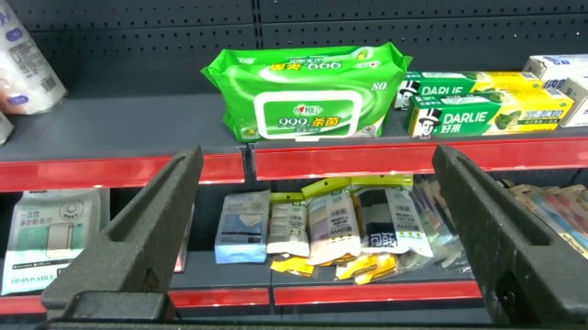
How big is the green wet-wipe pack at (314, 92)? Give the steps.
Physical size ~ 18.5 cm
Edges: (223, 96), (398, 89)
Size in the image = sqrt((398 - 223)**2 + (96 - 89)**2) = 175 px
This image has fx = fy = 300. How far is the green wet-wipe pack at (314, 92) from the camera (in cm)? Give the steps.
Depth = focal length * physical size / size in the image = 300 * 18.5 / 175 = 31.7 cm
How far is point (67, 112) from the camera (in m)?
0.46
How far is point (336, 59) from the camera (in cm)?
32.6
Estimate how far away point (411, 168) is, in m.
0.39
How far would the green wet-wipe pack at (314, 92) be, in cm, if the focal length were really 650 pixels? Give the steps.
Depth = focal length * physical size / size in the image = 650 * 18.5 / 175 = 68.7 cm
